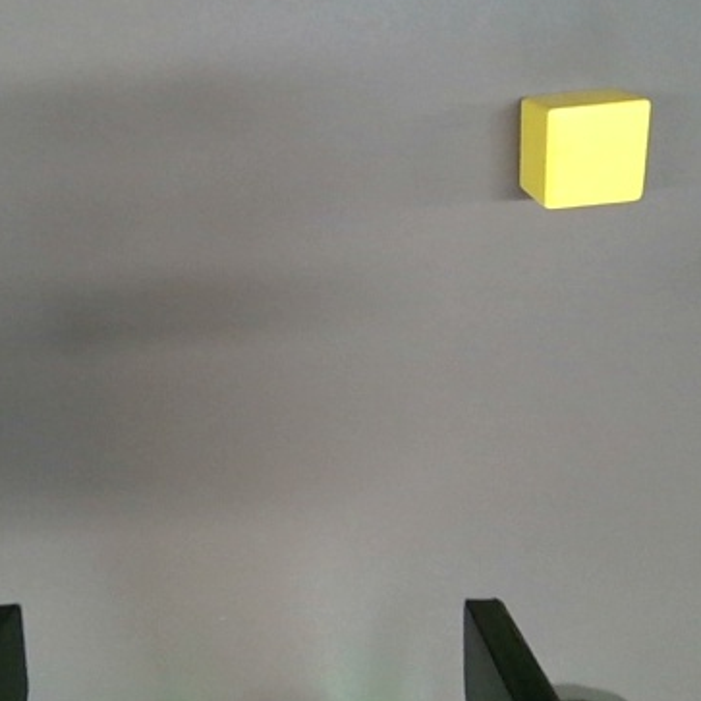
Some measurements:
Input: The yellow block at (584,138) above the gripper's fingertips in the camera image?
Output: Yes.
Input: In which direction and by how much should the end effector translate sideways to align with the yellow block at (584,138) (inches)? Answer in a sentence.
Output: Compared with the fingertips, the yellow block at (584,138) sits off to the side by 6.1 in right.
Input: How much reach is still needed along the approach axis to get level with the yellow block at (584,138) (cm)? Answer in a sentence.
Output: Measured along the approach axis, the fingertips are short of the yellow block at (584,138) by 21.7 cm.
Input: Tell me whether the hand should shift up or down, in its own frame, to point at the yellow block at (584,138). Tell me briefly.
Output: The gripper should go up.
